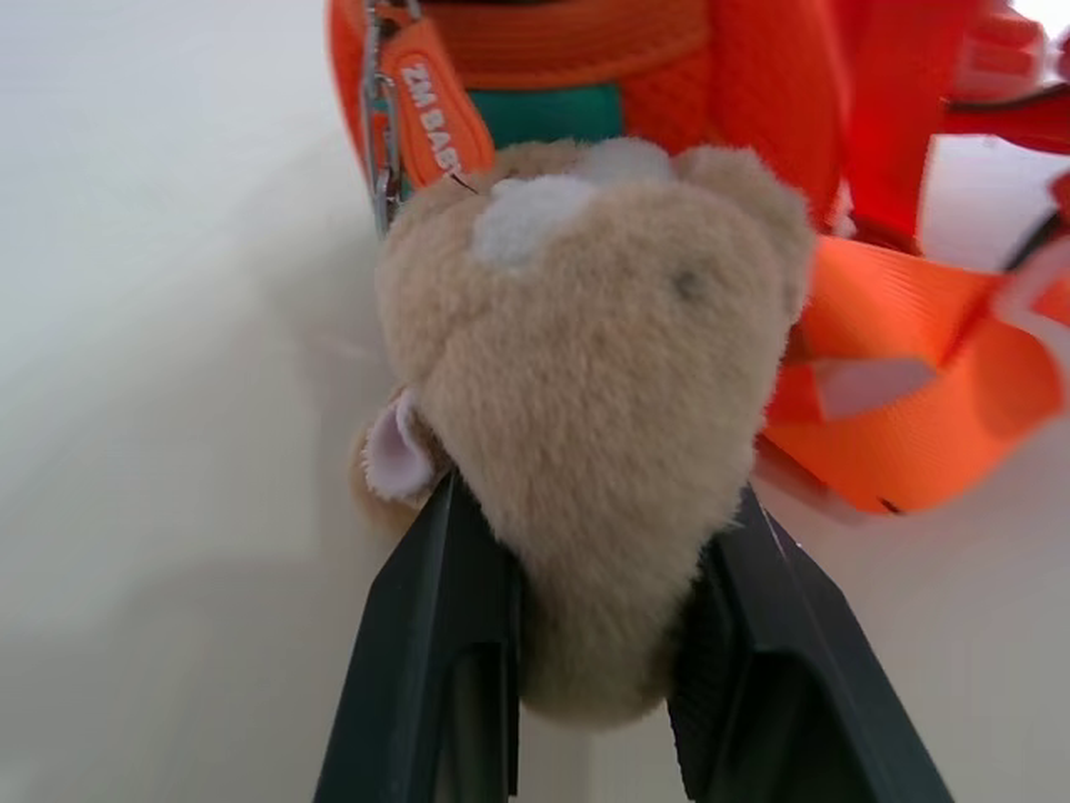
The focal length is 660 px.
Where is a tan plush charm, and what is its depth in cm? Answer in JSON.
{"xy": [585, 402], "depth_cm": 6.1}
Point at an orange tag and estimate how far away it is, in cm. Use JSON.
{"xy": [430, 122], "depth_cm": 9.3}
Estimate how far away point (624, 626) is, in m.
0.07
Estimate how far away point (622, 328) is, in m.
0.06
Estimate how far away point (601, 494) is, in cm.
6.1
